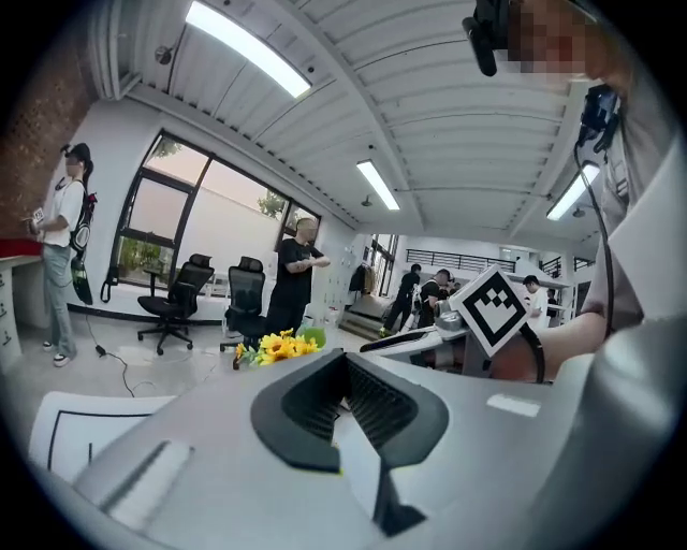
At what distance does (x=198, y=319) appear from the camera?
1.831 meters

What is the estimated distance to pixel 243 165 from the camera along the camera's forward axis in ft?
7.274

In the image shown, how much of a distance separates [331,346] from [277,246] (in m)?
2.173

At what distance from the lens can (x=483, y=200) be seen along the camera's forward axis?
6.840 ft

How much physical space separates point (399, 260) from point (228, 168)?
5.314 metres

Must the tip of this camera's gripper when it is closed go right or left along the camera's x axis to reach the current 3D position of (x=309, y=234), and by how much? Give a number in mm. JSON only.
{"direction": "left", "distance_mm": 314}

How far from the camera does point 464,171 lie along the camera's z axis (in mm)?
1706

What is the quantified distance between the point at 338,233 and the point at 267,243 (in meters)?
1.928

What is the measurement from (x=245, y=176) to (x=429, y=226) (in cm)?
404.8

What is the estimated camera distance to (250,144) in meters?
1.954

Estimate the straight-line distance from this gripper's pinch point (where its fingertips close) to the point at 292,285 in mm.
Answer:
1378

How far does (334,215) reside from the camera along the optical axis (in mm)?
4013

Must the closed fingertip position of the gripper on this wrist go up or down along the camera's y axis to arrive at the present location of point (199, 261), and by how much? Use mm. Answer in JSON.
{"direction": "up", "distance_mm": 168}

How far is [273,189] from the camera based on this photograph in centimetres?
285.5

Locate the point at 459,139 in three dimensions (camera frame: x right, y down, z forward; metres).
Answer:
(1.325, -1.469, 1.266)

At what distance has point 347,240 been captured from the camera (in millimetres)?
4591

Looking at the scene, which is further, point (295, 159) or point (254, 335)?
point (295, 159)

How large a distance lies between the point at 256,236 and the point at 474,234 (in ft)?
15.074

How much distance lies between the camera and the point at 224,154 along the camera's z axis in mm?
1891

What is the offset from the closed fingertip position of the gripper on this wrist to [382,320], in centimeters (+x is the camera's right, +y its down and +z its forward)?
(106.6, 125.2, 392.3)

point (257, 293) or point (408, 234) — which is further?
point (408, 234)

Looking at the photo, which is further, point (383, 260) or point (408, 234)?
point (383, 260)

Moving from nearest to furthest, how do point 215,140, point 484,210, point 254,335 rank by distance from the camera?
point 254,335, point 215,140, point 484,210

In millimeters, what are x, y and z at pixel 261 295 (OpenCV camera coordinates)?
(-1029, 330, 1957)

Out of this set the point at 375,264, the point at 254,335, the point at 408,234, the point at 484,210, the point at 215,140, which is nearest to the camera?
the point at 254,335

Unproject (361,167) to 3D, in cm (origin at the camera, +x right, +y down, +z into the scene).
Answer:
(24.5, -126.8, 178.5)

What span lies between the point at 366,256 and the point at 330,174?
291.8 centimetres
